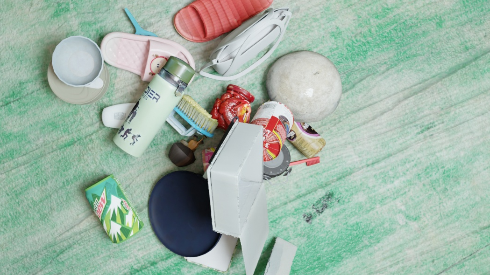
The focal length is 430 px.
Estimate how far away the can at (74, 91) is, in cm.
96.8
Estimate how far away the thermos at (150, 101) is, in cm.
93.9
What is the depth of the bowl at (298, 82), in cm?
96.6
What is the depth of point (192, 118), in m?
0.935
